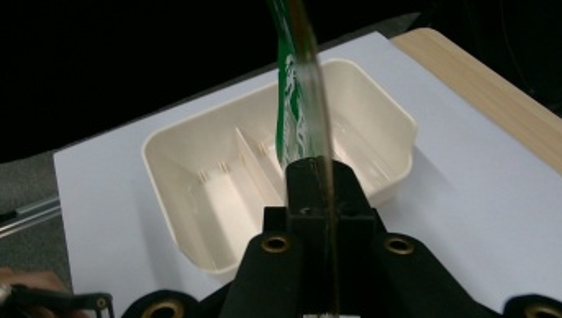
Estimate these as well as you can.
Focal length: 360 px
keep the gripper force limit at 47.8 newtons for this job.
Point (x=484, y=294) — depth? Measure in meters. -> 0.310 m
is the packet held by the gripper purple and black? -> no, it's green and clear
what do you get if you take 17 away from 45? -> 28
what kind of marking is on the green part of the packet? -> white print
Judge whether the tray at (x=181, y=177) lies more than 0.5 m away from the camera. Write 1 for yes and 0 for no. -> 0
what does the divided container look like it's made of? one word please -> plastic
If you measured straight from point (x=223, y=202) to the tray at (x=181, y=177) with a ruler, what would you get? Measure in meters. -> 0.053 m
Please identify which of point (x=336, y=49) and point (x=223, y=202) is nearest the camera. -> point (x=223, y=202)
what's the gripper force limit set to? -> 47.8 newtons
